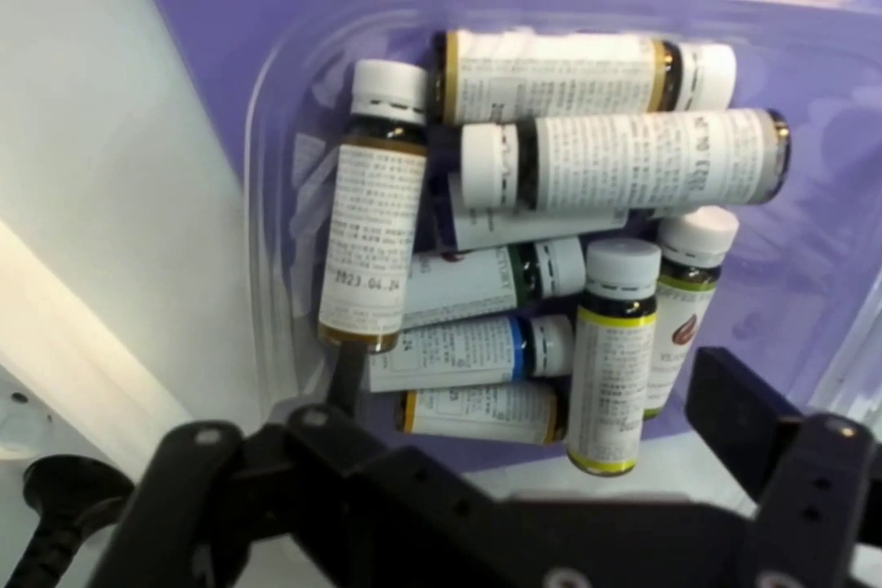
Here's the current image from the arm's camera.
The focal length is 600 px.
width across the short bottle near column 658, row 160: 0.022 metres
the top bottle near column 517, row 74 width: 0.020 metres
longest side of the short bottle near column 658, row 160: 0.076 metres
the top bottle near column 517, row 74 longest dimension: 0.075 metres
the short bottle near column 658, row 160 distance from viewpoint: 0.141 metres
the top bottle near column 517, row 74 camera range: 0.147 metres
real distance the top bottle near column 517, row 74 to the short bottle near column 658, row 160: 0.040 metres
